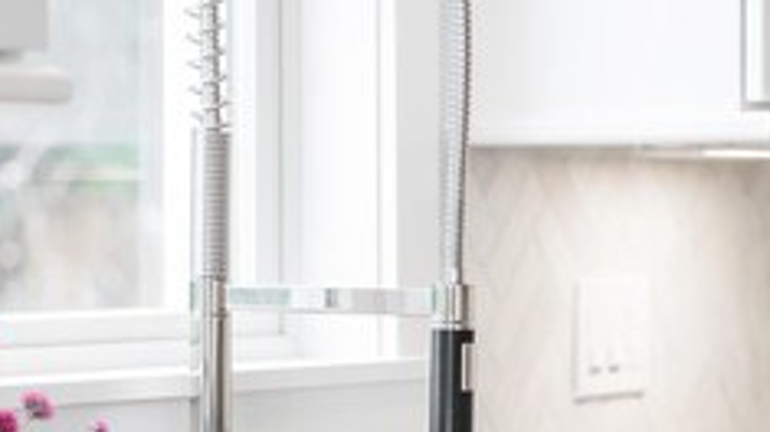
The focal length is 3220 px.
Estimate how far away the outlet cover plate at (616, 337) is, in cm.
338.7
